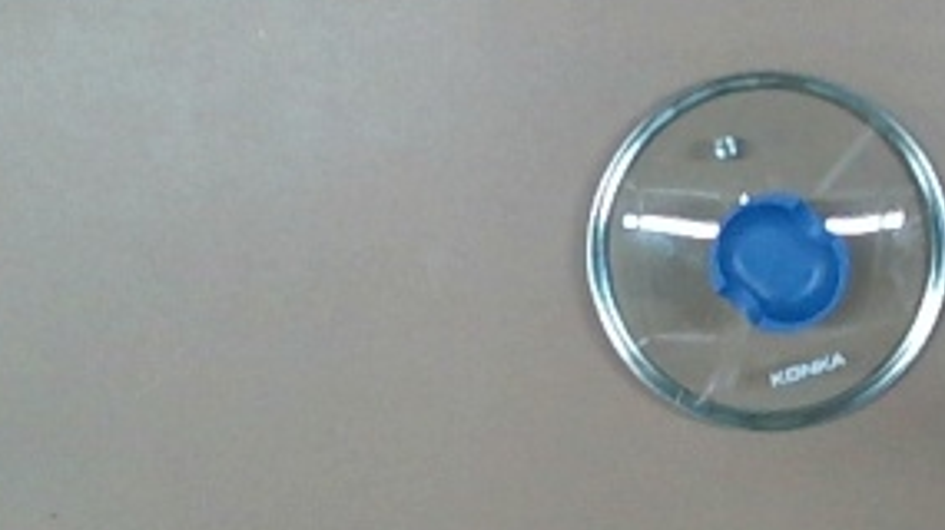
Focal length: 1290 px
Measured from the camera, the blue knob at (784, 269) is 56.9 cm away.
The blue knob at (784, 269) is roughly 6.0 cm across.
